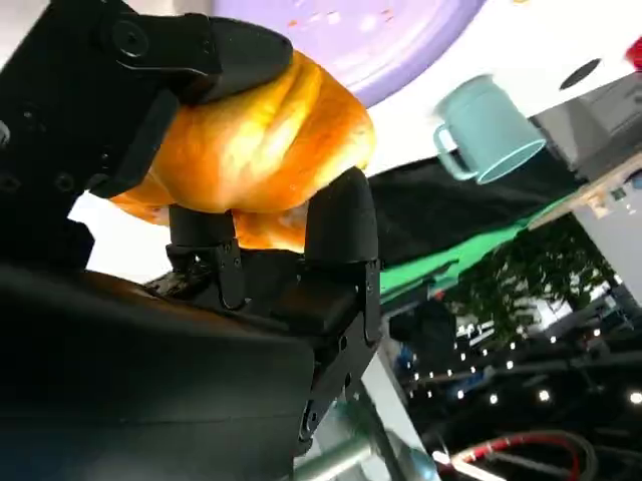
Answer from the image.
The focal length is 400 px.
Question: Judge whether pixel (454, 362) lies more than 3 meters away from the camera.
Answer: yes

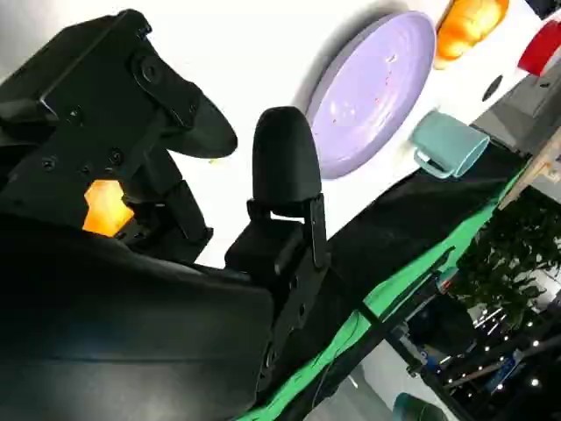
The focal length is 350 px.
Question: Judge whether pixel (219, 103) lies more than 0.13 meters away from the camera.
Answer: yes

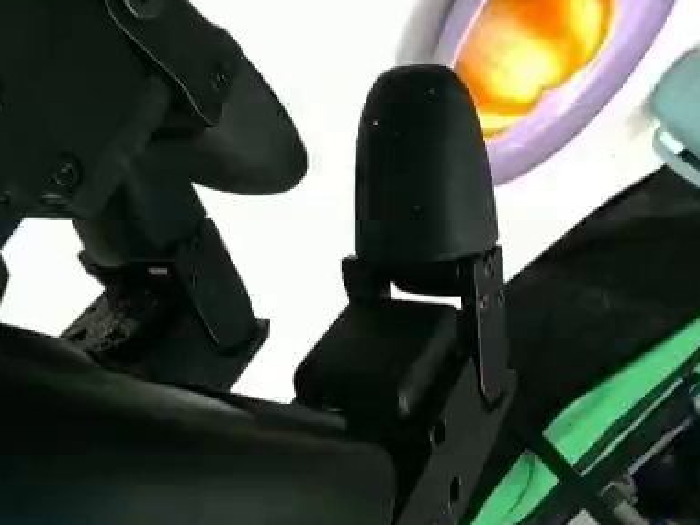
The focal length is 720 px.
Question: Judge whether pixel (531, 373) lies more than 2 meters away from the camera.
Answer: no

